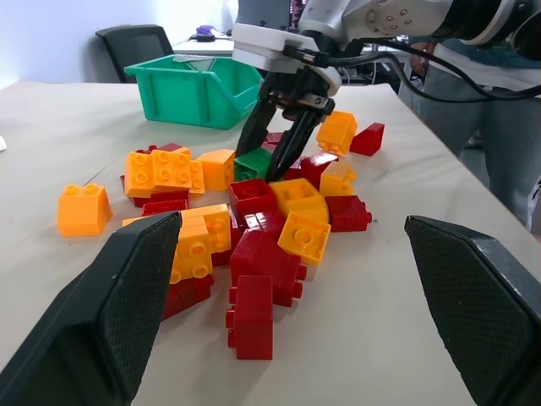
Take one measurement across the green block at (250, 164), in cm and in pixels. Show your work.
Physical span ≈ 3.6 cm
Edges: (234, 166), (269, 162)
Span in the image = √((269 - 234)² + (166 - 162)²) = 35 px
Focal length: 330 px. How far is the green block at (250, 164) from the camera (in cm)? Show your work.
Depth = focal length · physical span / span in the image = 330 · 3.6 / 35 = 33.9 cm
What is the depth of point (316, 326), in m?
0.207
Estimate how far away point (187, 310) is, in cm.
21.5
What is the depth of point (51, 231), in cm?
28.1
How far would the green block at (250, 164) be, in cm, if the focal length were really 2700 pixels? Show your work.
Depth = focal length · physical span / span in the image = 2700 · 3.6 / 35 = 277.7 cm
